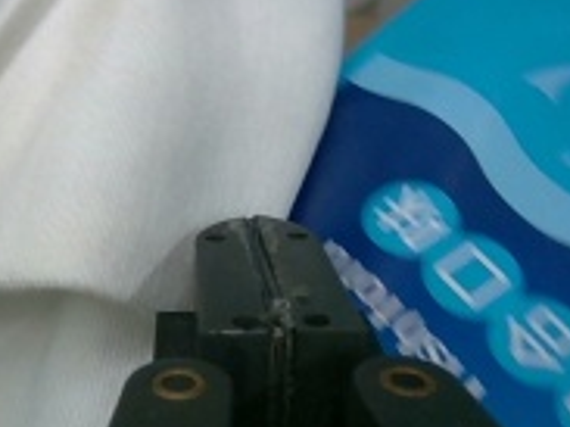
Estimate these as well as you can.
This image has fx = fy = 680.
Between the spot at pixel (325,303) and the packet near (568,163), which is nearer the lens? the spot at pixel (325,303)
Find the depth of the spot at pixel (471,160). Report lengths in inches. 5.4 in
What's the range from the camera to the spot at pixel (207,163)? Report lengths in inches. 4.8 in
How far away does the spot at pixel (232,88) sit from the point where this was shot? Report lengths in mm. 128 mm
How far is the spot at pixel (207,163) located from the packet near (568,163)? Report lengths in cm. 6.9 cm
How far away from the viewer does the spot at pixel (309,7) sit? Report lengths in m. 0.136 m
